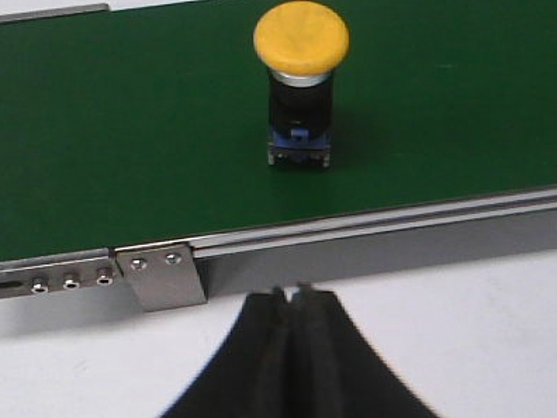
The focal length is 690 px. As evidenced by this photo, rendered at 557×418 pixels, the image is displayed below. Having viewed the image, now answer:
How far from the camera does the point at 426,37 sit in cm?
36.9

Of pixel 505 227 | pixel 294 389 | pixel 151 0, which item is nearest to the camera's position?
pixel 294 389

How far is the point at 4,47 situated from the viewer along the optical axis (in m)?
0.38

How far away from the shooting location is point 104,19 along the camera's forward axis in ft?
1.26

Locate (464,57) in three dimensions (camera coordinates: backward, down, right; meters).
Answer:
(-0.361, -0.080, 0.099)

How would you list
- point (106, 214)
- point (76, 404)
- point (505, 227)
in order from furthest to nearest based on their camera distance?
point (505, 227)
point (76, 404)
point (106, 214)

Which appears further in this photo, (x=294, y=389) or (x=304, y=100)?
(x=304, y=100)

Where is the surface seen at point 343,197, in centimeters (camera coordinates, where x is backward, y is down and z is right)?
(-32.2, -0.5, 3.1)

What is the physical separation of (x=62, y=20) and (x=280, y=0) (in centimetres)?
12.3

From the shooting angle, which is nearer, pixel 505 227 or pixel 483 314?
pixel 483 314

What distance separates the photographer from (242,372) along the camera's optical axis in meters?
0.09

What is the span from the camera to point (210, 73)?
14.28 inches

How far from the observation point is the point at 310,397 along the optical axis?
0.09 meters

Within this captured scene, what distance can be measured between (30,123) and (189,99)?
81 mm

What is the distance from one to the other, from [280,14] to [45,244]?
148mm

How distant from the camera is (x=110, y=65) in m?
0.37

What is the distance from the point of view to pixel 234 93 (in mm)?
356

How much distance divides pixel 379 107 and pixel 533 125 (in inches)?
2.99

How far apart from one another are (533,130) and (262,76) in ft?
0.46

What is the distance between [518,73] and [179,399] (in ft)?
1.04

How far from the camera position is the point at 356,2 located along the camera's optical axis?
38.4 centimetres

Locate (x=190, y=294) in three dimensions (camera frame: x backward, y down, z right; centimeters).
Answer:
(-36.2, 4.5, -4.6)

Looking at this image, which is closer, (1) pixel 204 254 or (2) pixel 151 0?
(1) pixel 204 254
